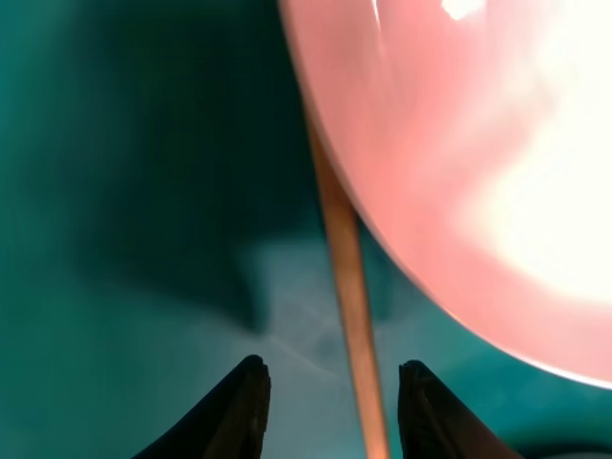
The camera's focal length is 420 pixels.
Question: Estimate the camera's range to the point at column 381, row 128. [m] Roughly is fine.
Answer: 0.08 m

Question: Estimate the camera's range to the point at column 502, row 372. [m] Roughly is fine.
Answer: 0.12 m

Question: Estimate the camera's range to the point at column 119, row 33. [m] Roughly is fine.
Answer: 0.08 m

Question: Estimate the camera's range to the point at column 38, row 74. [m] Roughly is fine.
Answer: 0.09 m

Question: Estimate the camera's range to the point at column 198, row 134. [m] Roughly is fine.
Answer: 0.09 m

